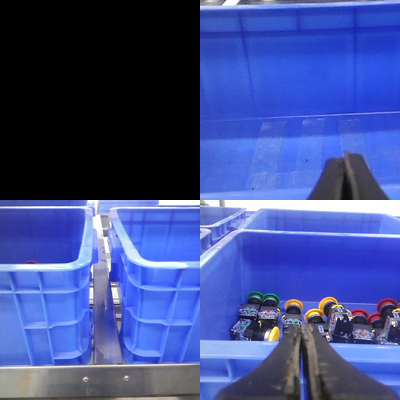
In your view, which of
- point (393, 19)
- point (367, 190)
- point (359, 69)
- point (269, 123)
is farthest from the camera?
point (269, 123)

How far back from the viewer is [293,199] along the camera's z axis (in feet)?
0.47

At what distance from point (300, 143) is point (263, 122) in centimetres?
6.8

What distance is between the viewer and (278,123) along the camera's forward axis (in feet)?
1.51

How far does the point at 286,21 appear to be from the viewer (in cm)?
40.6

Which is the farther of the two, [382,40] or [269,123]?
[269,123]

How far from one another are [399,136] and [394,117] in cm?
4.1

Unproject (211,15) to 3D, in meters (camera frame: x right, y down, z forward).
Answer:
(-0.099, -0.097, 0.410)

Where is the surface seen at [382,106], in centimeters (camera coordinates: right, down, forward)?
(10.9, 0.9, 45.2)

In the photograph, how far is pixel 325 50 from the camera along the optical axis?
0.42 meters

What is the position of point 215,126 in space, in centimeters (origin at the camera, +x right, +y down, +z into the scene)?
(-10.8, 3.4, 47.0)

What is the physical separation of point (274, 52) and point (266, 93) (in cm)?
5.7

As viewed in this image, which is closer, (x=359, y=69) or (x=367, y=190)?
(x=367, y=190)

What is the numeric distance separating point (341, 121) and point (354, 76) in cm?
6.1

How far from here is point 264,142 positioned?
432 millimetres

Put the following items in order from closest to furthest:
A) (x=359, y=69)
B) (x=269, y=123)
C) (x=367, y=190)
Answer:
(x=367, y=190) < (x=359, y=69) < (x=269, y=123)

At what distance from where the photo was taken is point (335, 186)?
92mm

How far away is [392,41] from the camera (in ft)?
1.34

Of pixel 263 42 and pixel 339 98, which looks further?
pixel 339 98

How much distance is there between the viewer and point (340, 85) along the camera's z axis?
1.448 ft

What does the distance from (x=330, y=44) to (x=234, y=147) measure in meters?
0.17

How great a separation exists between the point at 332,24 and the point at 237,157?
0.621 ft

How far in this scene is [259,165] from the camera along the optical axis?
39.9cm
